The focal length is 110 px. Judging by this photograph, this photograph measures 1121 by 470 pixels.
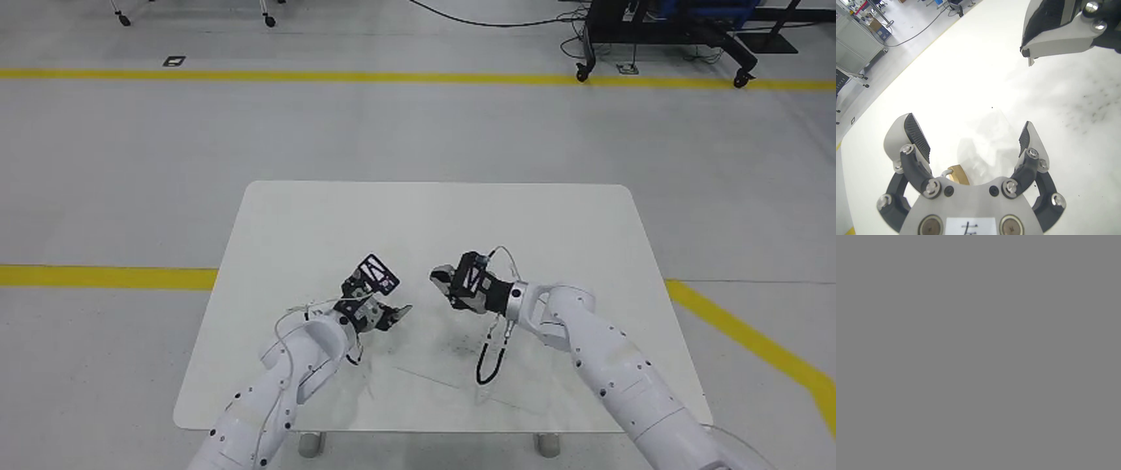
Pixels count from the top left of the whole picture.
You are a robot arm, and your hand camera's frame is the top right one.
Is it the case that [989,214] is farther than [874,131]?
No

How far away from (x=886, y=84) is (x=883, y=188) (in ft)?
7.333

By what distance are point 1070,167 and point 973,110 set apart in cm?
17.9

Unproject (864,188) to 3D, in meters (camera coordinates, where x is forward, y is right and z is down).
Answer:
(0.240, -0.276, 0.177)

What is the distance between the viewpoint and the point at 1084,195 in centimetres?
12.7

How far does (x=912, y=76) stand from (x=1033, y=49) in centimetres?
34.2

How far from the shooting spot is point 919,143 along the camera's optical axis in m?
0.092

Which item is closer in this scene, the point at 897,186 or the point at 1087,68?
the point at 897,186

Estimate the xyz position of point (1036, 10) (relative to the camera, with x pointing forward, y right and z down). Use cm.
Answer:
(7.4, 4.7, -8.2)

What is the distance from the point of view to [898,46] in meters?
2.146

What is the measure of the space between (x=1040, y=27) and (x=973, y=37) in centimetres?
26.8

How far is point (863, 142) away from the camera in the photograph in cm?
29.4

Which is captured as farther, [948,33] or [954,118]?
[948,33]

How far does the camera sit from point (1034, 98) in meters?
0.186

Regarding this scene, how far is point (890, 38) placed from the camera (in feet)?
8.130

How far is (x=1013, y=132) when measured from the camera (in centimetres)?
18.0

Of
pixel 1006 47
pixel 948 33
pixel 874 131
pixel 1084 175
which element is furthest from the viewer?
pixel 948 33

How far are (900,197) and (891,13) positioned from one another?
5.651 m

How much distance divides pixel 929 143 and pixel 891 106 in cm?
18.6

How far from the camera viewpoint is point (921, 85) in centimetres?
29.1

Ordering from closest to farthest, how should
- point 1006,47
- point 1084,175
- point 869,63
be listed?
point 1084,175 < point 1006,47 < point 869,63

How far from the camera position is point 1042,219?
56 mm

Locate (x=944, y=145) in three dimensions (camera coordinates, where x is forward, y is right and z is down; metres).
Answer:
(0.213, -0.060, 0.055)
